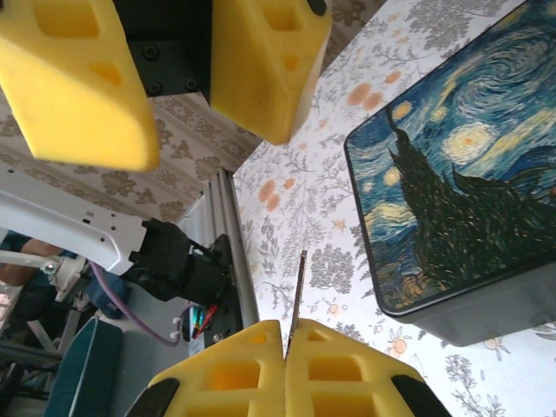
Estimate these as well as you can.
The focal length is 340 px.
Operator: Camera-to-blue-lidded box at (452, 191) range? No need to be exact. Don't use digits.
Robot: two hundred four millimetres
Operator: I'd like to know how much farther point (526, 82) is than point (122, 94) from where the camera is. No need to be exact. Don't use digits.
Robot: one hundred thirty-five millimetres
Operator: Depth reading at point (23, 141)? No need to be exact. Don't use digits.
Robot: six hundred thirty-three millimetres
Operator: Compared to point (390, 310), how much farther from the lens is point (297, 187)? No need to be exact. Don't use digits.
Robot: two hundred ninety-six millimetres
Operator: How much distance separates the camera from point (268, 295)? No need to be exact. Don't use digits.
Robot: four hundred twenty-seven millimetres
